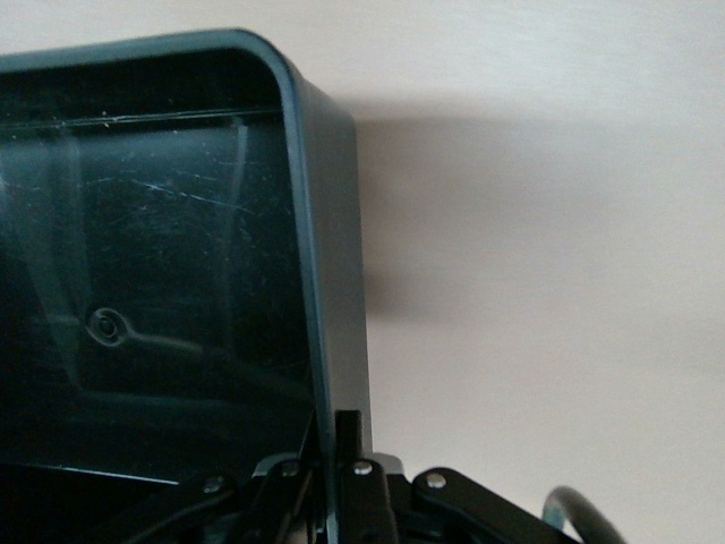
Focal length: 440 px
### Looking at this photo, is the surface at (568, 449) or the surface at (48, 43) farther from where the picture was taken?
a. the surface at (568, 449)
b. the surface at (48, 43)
a

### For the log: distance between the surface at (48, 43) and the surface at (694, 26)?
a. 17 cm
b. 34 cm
b

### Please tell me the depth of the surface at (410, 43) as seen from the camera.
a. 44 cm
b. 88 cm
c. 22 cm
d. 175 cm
c

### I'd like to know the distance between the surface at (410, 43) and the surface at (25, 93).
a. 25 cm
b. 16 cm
b

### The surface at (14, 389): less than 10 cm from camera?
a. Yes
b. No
b

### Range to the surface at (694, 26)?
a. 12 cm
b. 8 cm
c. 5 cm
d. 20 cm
d

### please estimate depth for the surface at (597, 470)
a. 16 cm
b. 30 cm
b

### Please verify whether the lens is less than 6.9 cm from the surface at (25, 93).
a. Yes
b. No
b

